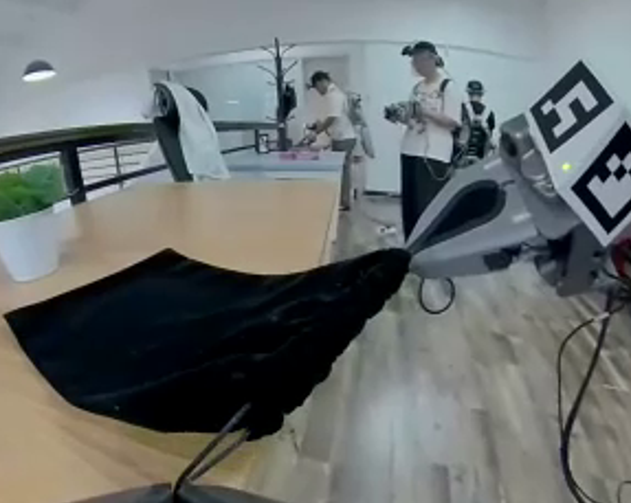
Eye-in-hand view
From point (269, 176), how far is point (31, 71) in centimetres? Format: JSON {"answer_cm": 463}
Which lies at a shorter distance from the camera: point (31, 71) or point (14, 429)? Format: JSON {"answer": "point (14, 429)"}
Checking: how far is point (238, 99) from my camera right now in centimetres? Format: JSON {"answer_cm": 483}
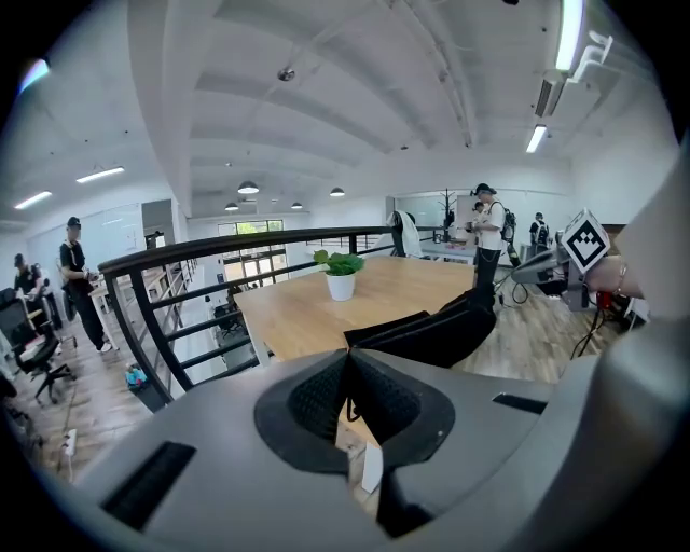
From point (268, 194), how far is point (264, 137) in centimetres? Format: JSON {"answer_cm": 309}
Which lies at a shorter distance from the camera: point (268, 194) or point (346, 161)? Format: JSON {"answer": "point (346, 161)"}
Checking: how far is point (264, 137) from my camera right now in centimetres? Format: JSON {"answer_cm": 309}
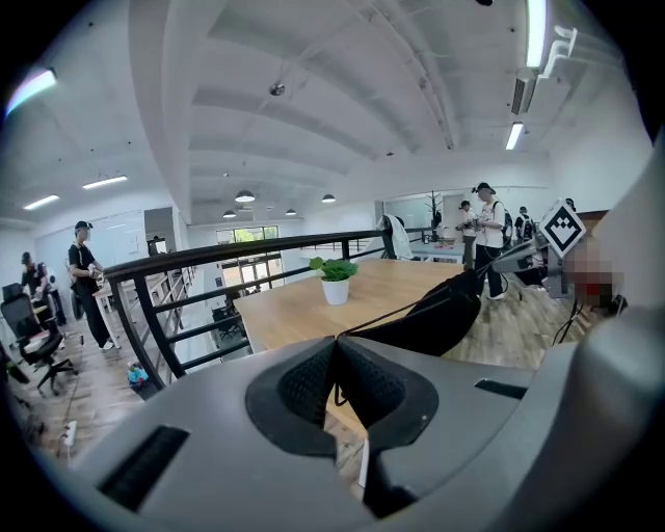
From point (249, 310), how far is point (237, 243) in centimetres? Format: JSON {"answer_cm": 41}
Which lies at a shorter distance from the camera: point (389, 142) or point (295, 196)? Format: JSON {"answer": "point (389, 142)"}
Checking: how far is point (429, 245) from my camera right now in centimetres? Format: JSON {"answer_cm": 211}
